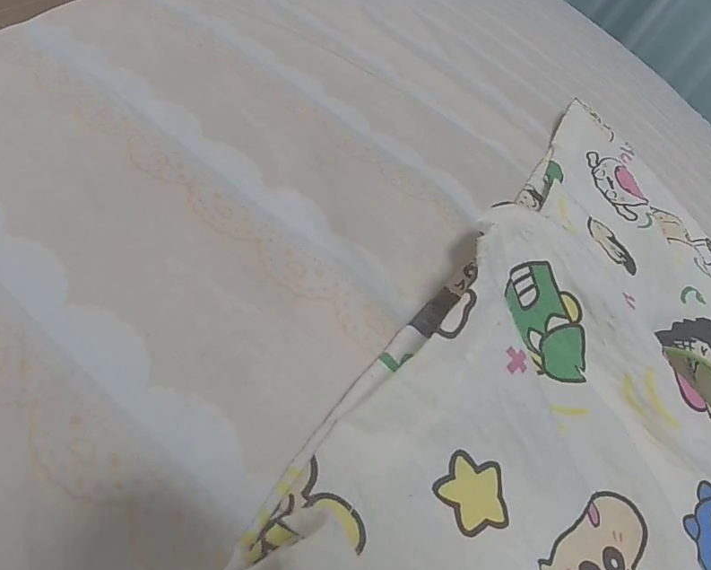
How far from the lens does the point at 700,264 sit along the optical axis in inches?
10.70

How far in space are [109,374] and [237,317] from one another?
0.036 m

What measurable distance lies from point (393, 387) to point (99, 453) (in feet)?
0.233

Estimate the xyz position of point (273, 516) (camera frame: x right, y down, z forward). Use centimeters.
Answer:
(-1.7, 4.7, 8.7)

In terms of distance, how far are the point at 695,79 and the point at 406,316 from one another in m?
1.560

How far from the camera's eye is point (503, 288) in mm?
154

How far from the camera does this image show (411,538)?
90mm

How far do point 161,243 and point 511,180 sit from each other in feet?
0.600

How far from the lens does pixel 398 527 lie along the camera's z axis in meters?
0.091

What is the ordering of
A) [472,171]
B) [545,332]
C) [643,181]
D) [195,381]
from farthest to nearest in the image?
1. [643,181]
2. [472,171]
3. [545,332]
4. [195,381]

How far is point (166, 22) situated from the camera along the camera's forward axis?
0.210 m

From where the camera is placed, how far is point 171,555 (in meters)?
0.074

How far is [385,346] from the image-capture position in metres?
0.130

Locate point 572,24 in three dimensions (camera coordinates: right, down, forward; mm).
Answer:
(409, -506, 802)

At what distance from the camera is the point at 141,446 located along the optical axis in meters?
0.086

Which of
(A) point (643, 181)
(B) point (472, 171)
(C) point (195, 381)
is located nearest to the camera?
(C) point (195, 381)

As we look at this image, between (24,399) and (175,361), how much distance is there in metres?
0.035

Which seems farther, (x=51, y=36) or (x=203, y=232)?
(x=51, y=36)

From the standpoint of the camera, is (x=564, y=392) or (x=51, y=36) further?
(x=51, y=36)

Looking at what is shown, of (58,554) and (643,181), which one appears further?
(643,181)

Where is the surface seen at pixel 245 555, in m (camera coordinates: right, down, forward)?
(-0.022, 0.052, 0.079)

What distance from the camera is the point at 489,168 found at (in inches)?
9.28

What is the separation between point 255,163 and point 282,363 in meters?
0.081
